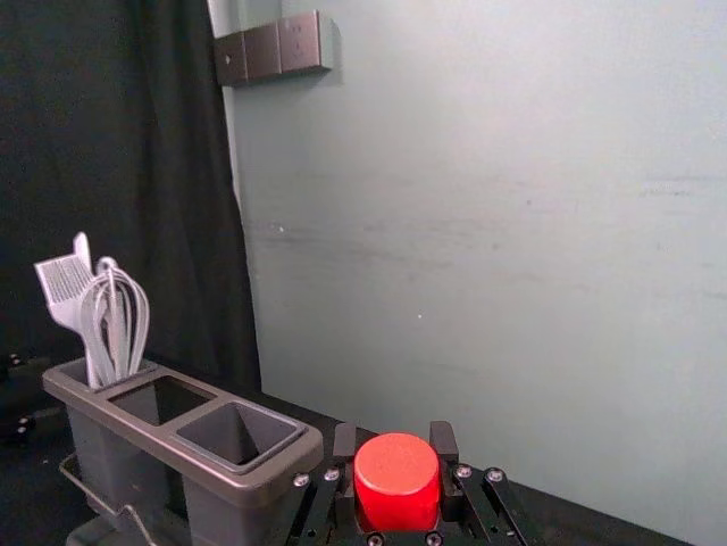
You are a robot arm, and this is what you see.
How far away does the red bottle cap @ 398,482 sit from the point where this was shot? 12.3 cm
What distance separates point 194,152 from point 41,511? 66.6 cm
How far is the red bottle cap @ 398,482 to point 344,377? 83.7 cm
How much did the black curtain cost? Can't tell from the photo
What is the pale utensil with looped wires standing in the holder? A whisk
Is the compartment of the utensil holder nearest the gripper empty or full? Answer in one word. Empty
